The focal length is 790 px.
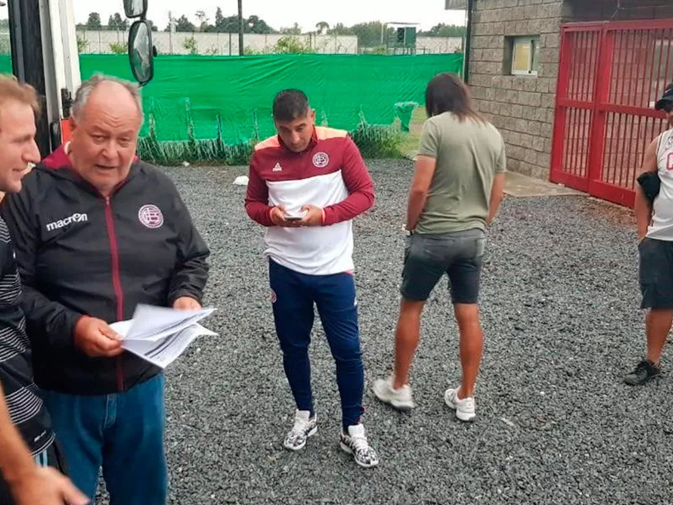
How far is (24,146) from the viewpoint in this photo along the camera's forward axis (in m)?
1.82

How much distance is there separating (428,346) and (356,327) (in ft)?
5.55

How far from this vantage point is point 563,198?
10.4 metres

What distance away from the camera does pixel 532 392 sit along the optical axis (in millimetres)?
4416

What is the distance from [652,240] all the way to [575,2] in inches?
296

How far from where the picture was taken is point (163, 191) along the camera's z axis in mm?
2344

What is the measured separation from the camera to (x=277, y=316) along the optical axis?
141 inches

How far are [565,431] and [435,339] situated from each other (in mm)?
1406

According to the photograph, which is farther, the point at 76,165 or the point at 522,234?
the point at 522,234

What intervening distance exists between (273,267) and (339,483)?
999 millimetres

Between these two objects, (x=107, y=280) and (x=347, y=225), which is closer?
(x=107, y=280)

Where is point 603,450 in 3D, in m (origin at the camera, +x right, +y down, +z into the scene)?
(1.28, 0.95, 3.78)

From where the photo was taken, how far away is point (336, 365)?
3588 millimetres

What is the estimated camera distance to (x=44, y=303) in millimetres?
2127

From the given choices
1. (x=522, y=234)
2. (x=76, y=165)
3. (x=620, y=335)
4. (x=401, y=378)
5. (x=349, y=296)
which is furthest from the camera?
(x=522, y=234)

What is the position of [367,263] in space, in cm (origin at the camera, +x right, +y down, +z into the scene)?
(28, 10, 714)

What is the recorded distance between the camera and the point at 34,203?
215 centimetres

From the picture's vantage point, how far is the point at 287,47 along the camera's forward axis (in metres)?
21.8

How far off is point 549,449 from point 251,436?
144 centimetres

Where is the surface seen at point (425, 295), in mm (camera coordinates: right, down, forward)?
(450, 217, 3995)

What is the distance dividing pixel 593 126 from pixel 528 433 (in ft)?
24.2

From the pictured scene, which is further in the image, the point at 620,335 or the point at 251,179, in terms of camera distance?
the point at 620,335

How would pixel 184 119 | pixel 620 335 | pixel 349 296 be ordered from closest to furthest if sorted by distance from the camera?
pixel 349 296, pixel 620 335, pixel 184 119
